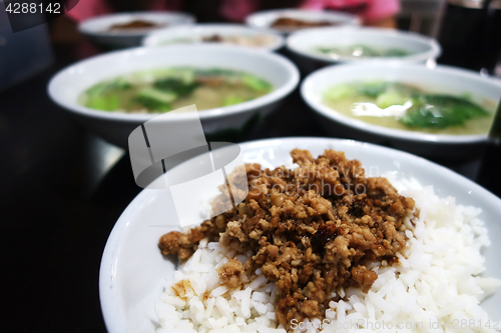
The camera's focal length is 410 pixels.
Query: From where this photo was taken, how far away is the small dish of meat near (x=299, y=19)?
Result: 50.0 cm.
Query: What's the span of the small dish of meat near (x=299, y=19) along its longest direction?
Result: 13.1 cm.
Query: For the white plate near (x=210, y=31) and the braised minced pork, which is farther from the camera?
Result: The white plate.
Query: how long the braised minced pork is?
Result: 9.6 cm.
